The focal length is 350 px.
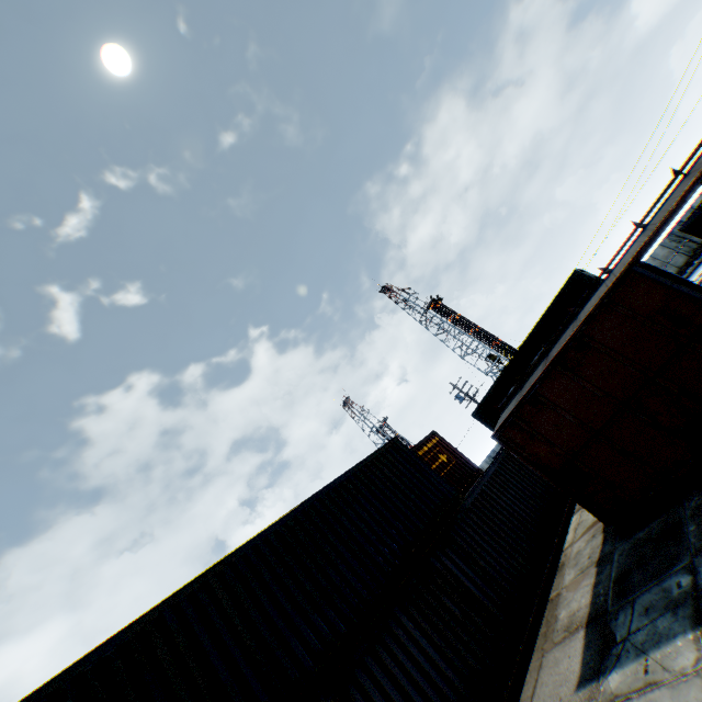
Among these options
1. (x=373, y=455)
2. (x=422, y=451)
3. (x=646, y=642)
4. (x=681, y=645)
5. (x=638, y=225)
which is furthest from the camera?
(x=422, y=451)

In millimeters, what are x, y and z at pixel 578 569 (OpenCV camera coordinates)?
(5871, 5645, 9055)

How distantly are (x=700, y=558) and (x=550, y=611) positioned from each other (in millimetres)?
4597

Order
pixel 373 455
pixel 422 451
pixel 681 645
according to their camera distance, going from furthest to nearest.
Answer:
pixel 422 451
pixel 373 455
pixel 681 645

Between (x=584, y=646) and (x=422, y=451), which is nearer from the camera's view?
(x=584, y=646)

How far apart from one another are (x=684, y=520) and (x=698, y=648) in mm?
2878

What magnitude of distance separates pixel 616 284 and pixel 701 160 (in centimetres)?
253

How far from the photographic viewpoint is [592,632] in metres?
6.68

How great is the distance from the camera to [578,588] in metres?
8.36

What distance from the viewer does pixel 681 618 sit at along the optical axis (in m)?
5.08

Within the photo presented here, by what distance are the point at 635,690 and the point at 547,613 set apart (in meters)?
4.47

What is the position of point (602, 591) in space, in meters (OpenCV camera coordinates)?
(5.28, 5.05, 7.36)

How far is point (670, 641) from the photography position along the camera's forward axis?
496 cm

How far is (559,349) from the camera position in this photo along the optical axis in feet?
26.8

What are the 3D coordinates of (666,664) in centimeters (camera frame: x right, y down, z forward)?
(428, 425, 476)

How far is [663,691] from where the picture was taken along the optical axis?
4.52 m

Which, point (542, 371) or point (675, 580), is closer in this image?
point (675, 580)

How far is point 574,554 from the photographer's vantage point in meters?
9.98

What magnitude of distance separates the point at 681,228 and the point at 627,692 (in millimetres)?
25463

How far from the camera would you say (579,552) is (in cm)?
976

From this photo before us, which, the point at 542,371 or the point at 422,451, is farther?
the point at 422,451

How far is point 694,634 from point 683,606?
61cm

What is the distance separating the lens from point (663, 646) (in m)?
5.01
